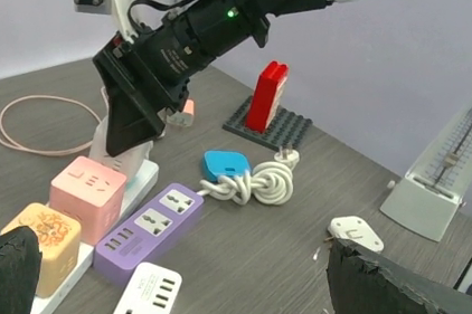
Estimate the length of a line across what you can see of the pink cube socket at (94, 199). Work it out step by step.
Real size ≈ 7.4 cm
Edges: (65, 170), (115, 220)
Size in pixels = √((115 − 65)² + (220 − 170)²) = 71 px
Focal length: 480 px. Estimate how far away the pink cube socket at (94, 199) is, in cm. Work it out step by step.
Distance from the camera = focal length × real size / size in pixels = 480 × 7.4 / 71 = 50.0 cm
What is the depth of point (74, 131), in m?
0.710
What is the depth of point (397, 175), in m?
0.806
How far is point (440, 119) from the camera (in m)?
0.775
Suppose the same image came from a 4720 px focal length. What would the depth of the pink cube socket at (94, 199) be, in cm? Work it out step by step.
Distance from the camera = focal length × real size / size in pixels = 4720 × 7.4 / 71 = 491.9 cm
